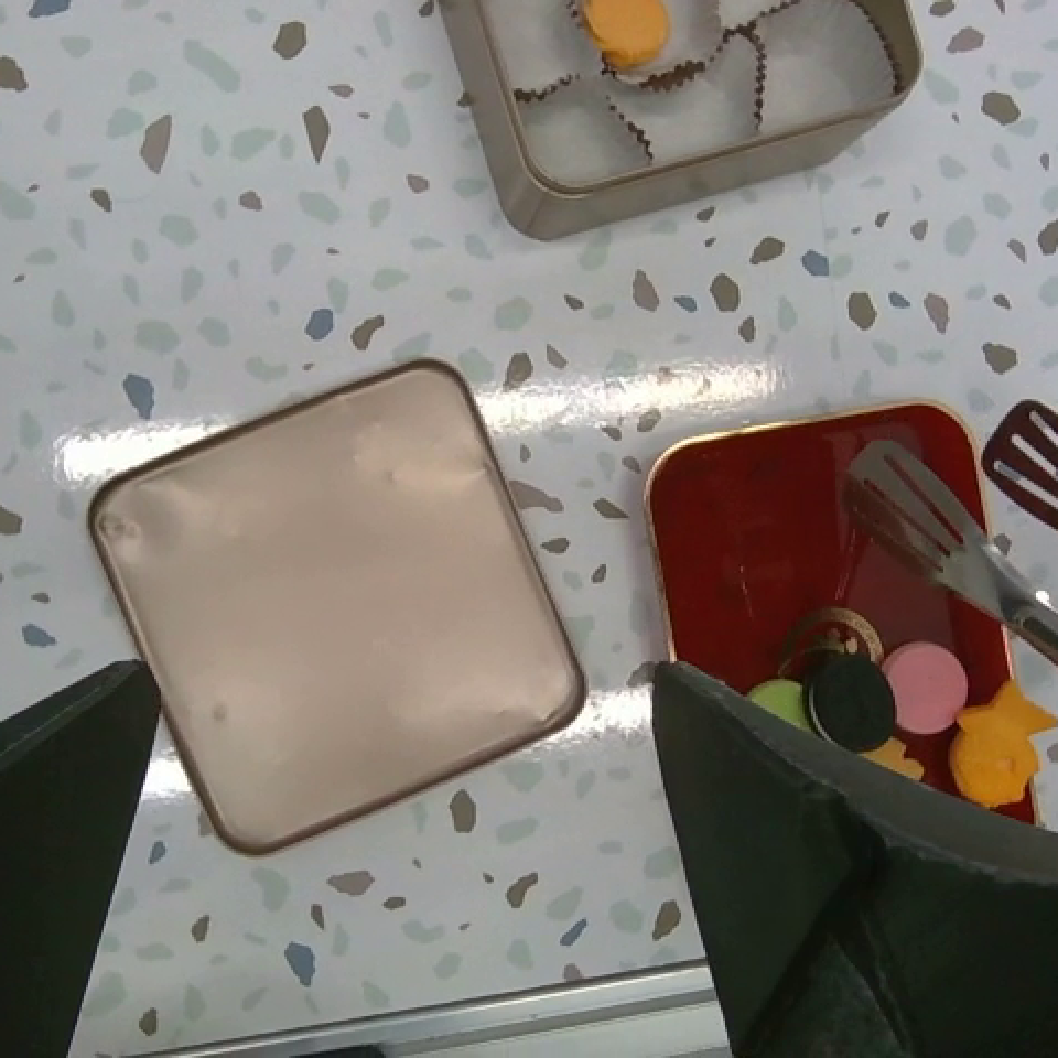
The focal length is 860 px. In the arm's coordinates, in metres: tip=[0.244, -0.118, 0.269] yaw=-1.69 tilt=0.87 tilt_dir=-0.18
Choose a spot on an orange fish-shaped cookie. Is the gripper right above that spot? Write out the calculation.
Orange fish-shaped cookie: at (995, 761)
Going straight down, the gripper lands at: (383, 605)
Gap right in the image ≈ 0.290 m
Gap up in the image ≈ -0.073 m
Image right, in the arm's axes = (cos(yaw), sin(yaw)) = (cos(-1.69), sin(-1.69)) = (-0.119, -0.993)
Image up, in the arm's axes = (-sin(yaw), cos(yaw)) = (0.993, -0.119)
Move = gap right * image right + gap up * image up = 0.290 * (-0.119, -0.993) + (-0.073) * (0.993, -0.119) = (-0.107, -0.279) m
New position = tip + move = (0.244, -0.118) + (-0.107, -0.279) = (0.137, -0.397) m
Distance to move = sqrt((-0.107)^2 + (-0.279)^2) = 0.299 m
Lined up (within 0.02 m)? 0.299 >= 0.02, so no
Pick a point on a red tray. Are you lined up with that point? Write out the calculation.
Red tray: at (759, 549)
Going straight down, the gripper lands at: (383, 605)
Gap right in the image ≈ 0.182 m
Gap up in the image ≈ 0.028 m
Image right, in the arm's axes = (cos(yaw), sin(yaw)) = (cos(-1.69), sin(-1.69)) = (-0.119, -0.993)
Image up, in the arm's axes = (-sin(yaw), cos(yaw)) = (0.993, -0.119)
Move = gap right * image right + gap up * image up = 0.182 * (-0.119, -0.993) + 0.028 * (0.993, -0.119) = (0.006, -0.184) m
New position = tip + move = (0.244, -0.118) + (0.006, -0.184) = (0.250, -0.302) m
Distance to move = sqrt(0.006^2 + (-0.184)^2) = 0.184 m
Lined up (within 0.02 m)? 0.184 >= 0.02, so no
